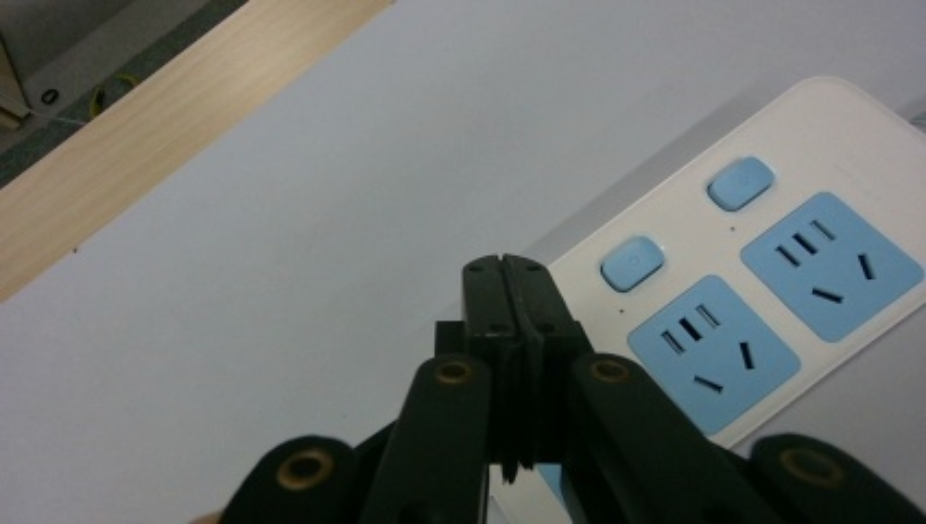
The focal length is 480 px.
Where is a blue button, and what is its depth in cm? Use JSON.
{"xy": [632, 263], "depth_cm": 14.5}
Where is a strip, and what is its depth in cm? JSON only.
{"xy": [763, 271], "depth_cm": 13.8}
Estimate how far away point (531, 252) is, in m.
0.187
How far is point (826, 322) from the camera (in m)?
0.131
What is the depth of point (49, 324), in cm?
22.4
